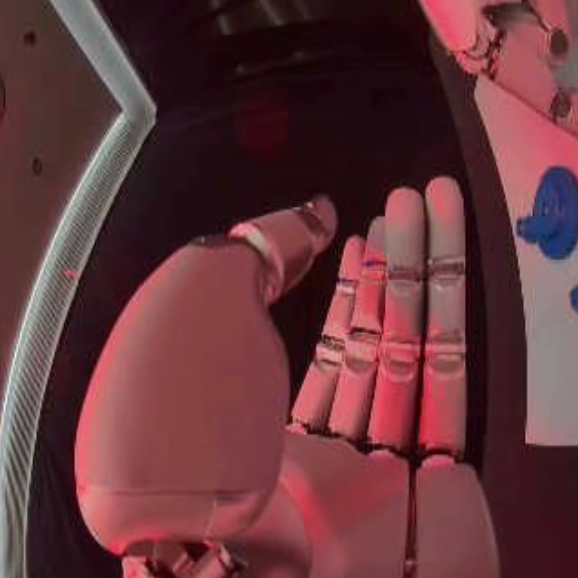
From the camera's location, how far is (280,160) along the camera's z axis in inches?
34.24

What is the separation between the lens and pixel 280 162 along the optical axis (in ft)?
2.84

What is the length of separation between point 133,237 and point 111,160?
635 mm

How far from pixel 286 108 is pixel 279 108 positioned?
0.04 metres

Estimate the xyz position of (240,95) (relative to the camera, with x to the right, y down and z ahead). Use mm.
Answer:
(-248, -823, 1130)

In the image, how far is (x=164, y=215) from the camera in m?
1.00

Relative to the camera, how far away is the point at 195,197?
0.96m

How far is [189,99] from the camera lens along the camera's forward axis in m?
1.35

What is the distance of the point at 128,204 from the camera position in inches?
46.11

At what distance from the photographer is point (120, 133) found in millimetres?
1266

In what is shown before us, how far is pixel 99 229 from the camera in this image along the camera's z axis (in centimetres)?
121.2

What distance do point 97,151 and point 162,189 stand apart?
0.67m

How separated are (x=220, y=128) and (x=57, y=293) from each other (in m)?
1.18

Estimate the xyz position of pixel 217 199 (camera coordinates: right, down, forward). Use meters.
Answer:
(-0.280, -0.283, 0.909)

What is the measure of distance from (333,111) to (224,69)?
785mm

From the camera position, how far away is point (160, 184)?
1.10m

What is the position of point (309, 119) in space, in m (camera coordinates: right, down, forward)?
(0.088, -0.548, 0.898)

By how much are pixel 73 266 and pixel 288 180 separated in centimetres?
129.9
